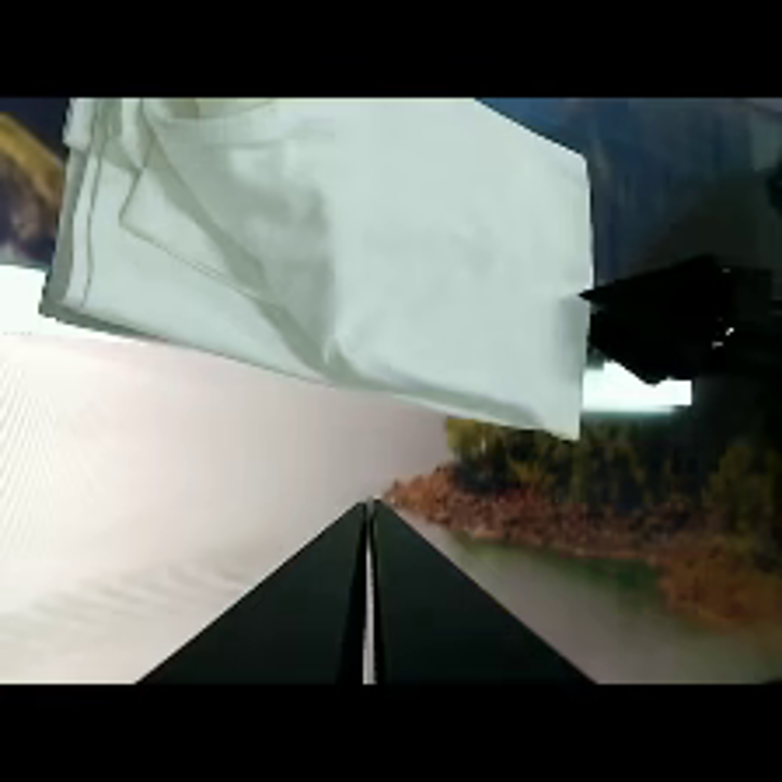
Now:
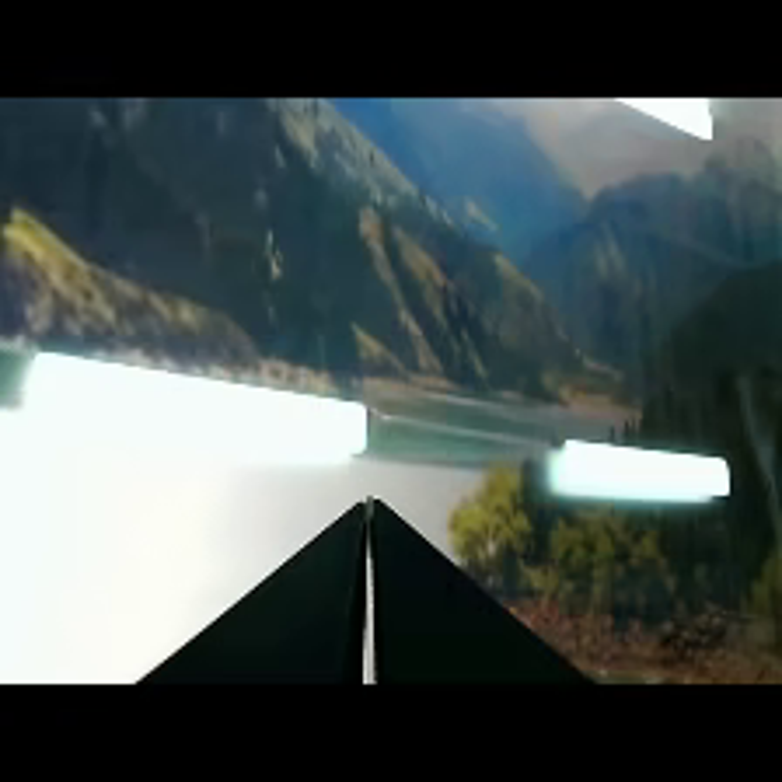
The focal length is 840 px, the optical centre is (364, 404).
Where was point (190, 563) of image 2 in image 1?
[164, 467]
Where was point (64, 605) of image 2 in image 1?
[34, 510]
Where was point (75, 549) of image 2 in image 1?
[42, 453]
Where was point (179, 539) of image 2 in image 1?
[152, 442]
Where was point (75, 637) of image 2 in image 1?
[46, 542]
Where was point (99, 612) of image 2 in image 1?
[71, 517]
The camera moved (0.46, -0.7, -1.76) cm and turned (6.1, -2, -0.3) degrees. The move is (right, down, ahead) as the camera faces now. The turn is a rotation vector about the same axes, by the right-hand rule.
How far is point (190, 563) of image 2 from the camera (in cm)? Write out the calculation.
Same point in image 1: (164, 467)
Lens distortion: small
Without the rotation = (164, 467) rotated by (-6.1, 2, 0.3) degrees = (192, 556)
Shift in y = 556 - 563 = -7 px, too small to triangulate
Depth ~ 44.1 cm
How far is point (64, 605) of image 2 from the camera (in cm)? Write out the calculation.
Same point in image 1: (34, 510)
Lens distortion: small
Without the rotation = (34, 510) rotated by (-6.1, 2, 0.3) degrees = (61, 599)
Shift in y = 599 - 605 = -6 px, too small to triangulate
Depth ~ 40.6 cm
